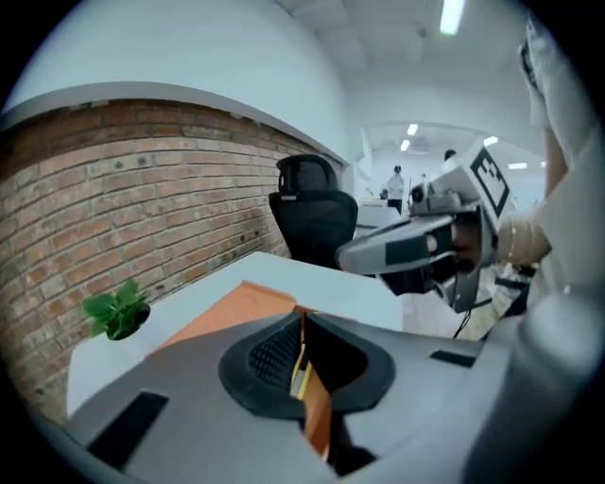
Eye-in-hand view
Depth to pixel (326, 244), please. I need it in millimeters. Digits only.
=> 643
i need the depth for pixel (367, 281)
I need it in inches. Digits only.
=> 16.4
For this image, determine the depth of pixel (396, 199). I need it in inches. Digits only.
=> 103.7
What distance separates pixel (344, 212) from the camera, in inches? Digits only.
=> 19.8
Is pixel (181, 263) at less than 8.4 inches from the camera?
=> No
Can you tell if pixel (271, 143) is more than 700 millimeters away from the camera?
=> Yes
